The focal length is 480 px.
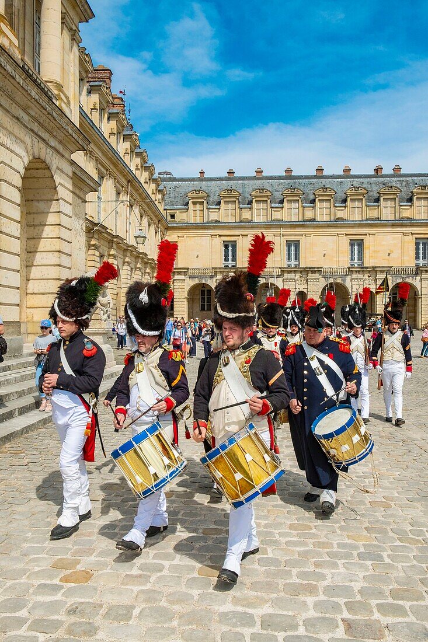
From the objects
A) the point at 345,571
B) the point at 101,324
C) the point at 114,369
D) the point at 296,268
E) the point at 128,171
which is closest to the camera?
the point at 345,571

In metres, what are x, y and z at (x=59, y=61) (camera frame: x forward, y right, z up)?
(12.98, -4.15, 6.99)

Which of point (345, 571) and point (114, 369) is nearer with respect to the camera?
point (345, 571)

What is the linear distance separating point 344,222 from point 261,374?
46475 mm

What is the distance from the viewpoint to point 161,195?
45.2 meters

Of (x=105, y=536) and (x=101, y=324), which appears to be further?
(x=101, y=324)

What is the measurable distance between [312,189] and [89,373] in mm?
49176

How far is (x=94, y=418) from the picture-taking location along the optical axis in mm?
4473

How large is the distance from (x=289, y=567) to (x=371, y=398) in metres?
8.85

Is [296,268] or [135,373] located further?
[296,268]

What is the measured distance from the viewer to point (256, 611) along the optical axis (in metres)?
2.93

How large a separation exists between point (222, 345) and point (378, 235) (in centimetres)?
4714

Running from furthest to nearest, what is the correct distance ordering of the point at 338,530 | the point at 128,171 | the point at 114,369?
the point at 128,171, the point at 114,369, the point at 338,530

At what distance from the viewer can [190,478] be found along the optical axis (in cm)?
556

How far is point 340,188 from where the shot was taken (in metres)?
50.2

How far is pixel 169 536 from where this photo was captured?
4035mm

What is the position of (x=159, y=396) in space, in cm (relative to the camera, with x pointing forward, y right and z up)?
(396, -45, -62)

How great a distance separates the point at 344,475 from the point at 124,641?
97.5 inches

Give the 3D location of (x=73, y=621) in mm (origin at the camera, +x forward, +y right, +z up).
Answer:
(2826, -821, -1764)

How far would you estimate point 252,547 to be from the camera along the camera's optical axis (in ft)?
12.0

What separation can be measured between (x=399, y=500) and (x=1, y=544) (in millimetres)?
3708

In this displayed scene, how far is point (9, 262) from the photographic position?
10414 mm

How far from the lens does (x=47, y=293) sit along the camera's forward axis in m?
13.1
